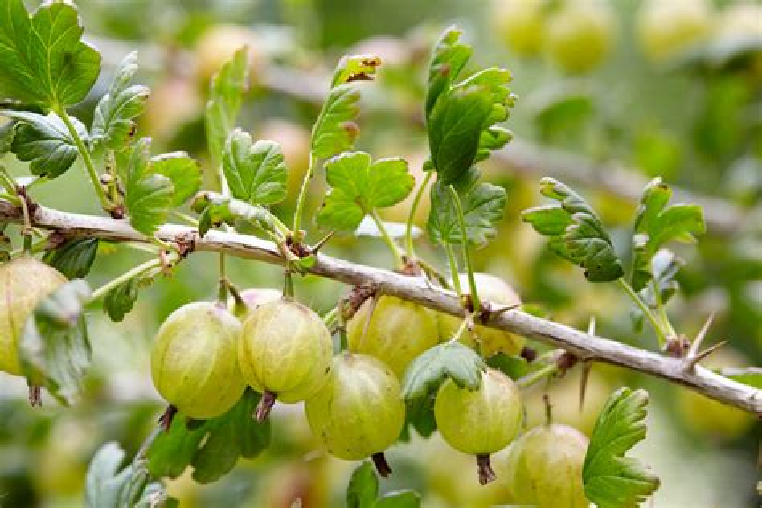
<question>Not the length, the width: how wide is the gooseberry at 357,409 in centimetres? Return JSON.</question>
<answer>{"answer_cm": 2}</answer>
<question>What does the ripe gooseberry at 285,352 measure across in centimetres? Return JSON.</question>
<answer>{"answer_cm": 2}</answer>
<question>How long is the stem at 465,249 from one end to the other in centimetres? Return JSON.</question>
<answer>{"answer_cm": 3}</answer>
